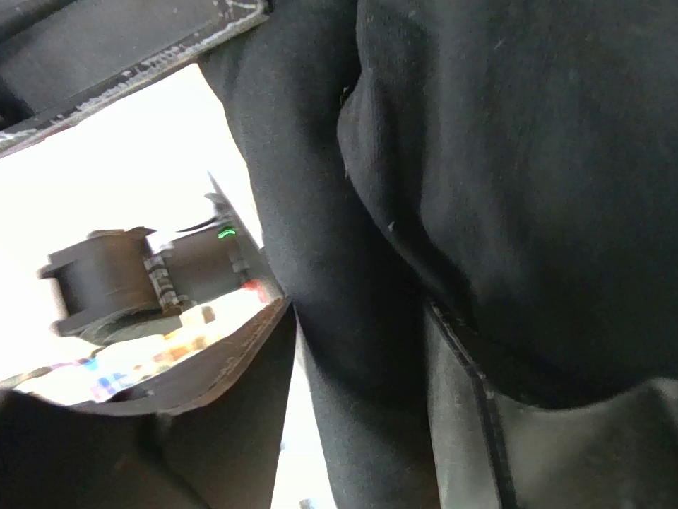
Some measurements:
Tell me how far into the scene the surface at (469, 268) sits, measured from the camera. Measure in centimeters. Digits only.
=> 11.0
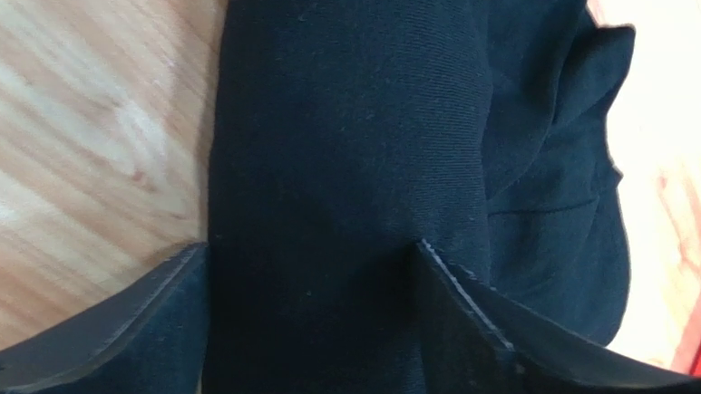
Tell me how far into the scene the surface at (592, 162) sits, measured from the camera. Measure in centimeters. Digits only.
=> 23.9
